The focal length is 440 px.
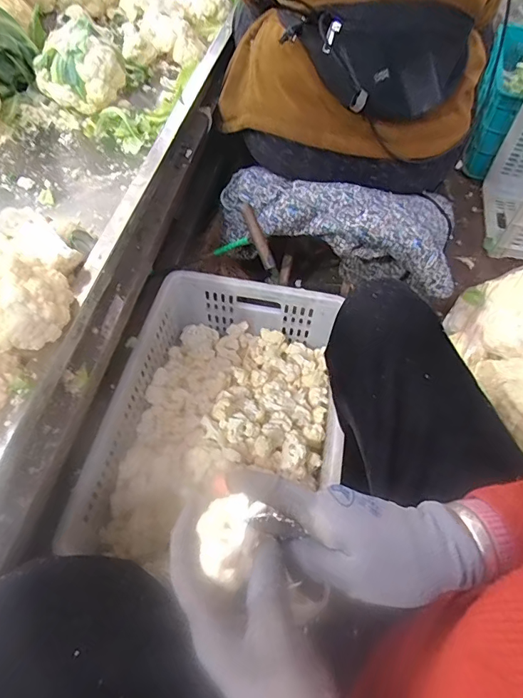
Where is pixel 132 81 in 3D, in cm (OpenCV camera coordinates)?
(-30.9, -64.2, 104.2)

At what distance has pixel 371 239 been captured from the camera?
73.0 centimetres

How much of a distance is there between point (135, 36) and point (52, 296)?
0.861m

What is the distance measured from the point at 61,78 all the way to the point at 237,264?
52.8 centimetres

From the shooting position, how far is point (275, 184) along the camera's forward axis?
807 mm

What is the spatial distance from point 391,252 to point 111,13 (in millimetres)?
1124

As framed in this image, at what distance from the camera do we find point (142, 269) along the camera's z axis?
692 mm

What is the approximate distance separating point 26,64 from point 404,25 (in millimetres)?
808

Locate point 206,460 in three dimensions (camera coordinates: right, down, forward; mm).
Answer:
(-85, 171, 672)

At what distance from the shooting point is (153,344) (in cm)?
77.7

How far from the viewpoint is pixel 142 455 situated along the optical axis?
701 mm

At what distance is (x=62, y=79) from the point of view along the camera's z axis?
859 mm

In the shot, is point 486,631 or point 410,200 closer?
point 486,631

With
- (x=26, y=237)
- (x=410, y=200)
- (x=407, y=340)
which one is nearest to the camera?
(x=407, y=340)

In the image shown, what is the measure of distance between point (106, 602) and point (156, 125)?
2.730 feet

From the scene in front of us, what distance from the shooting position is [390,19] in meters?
0.579

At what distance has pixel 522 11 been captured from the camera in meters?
1.718

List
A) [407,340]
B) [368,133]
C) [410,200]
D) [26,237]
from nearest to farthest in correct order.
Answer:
[407,340], [26,237], [368,133], [410,200]

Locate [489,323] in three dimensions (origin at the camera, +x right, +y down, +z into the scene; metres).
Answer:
(0.367, -0.042, 0.699)

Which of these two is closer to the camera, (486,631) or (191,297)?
(486,631)

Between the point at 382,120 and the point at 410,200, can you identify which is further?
the point at 410,200

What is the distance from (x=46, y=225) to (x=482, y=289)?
0.746 meters

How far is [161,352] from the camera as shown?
0.806m
